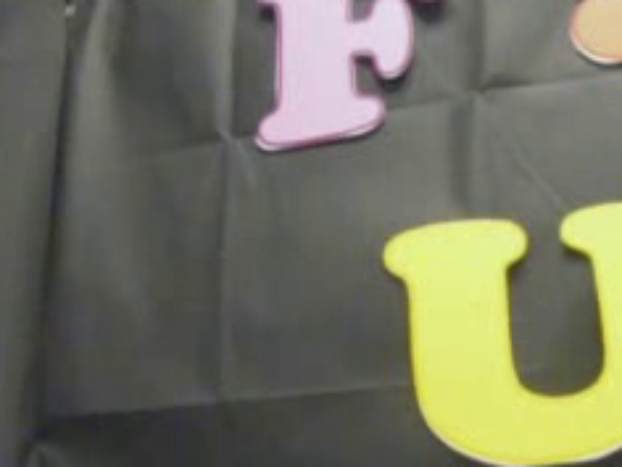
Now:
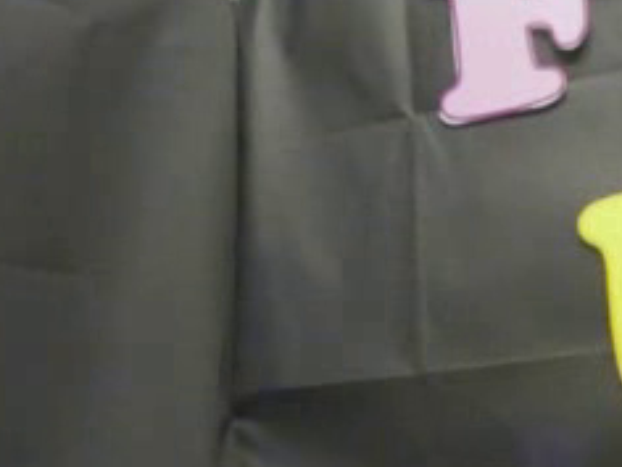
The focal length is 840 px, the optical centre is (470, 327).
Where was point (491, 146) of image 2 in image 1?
[305, 173]
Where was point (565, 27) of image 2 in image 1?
[389, 56]
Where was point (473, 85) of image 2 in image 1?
[291, 112]
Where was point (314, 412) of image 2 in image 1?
[114, 439]
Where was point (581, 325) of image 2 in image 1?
[382, 358]
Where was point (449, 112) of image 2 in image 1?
[265, 137]
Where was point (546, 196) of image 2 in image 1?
[356, 225]
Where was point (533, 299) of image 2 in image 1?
[337, 329]
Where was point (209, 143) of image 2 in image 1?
[31, 160]
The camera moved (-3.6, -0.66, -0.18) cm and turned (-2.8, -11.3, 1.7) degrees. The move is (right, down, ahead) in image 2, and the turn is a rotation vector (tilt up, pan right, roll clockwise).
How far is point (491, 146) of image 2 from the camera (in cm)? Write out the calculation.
In image 1: (305, 173)
Lens distortion: too large to triangulate
Depth ≈ 97.8 cm
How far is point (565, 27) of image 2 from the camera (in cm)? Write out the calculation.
In image 1: (389, 56)
Lens distortion: too large to triangulate
Depth ≈ 97.2 cm
